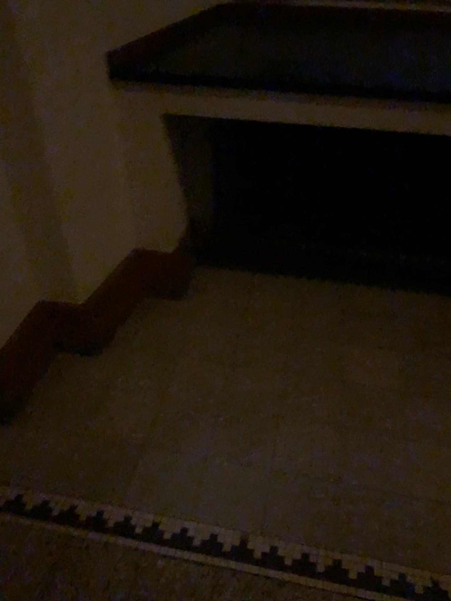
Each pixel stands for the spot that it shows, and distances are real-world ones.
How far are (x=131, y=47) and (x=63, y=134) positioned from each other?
1.44ft

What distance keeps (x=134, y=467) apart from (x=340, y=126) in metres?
1.26

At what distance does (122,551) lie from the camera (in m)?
1.29

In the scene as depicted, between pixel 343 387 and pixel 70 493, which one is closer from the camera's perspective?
pixel 70 493

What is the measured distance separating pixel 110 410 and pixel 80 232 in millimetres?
600

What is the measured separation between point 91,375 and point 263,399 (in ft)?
2.02

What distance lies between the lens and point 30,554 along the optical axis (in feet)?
4.22

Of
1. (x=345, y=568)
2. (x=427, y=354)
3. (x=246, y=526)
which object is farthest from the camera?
(x=427, y=354)

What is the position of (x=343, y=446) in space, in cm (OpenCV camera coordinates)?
(37, 48, 156)

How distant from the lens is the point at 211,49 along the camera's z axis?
2.20 meters

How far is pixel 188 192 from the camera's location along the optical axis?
205 cm

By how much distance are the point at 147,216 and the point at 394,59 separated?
1309 millimetres

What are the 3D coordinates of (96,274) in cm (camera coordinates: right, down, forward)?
(-47, -7, 181)

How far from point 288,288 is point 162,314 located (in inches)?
22.4

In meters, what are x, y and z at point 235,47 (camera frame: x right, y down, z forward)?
(0.05, -1.20, 2.40)

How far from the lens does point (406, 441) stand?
1572 millimetres

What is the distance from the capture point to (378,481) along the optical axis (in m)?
1.46

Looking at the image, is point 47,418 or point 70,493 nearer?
point 70,493

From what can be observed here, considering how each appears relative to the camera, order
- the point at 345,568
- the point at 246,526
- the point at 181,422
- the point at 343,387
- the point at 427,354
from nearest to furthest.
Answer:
the point at 345,568 < the point at 246,526 < the point at 181,422 < the point at 343,387 < the point at 427,354

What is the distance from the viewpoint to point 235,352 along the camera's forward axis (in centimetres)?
187

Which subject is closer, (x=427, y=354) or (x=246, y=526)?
(x=246, y=526)

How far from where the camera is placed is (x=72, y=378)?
5.78 feet

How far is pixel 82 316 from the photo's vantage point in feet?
5.95
